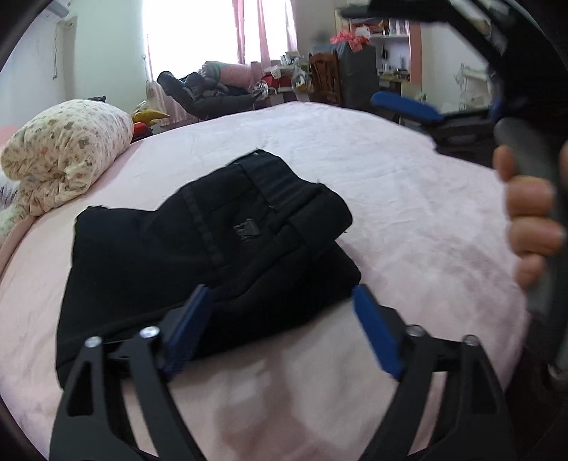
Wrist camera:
Which is at less depth: the pink bed @ (x=408, y=199) or pixel (x=337, y=55)?
Answer: pink bed @ (x=408, y=199)
Which is at less depth: pixel (x=416, y=225) or pixel (x=339, y=49)?
Answer: pixel (x=416, y=225)
Which is at less depth: pixel (x=354, y=213) or pixel (x=329, y=51)?
Answer: pixel (x=354, y=213)
Which is at less depth: pixel (x=200, y=100) or pixel (x=256, y=403)?
Answer: pixel (x=256, y=403)
Roughly how far is pixel (x=337, y=55) from the pink bed @ (x=408, y=199) in the actual scene, in cm? Leave out the unit.
Answer: 181.9
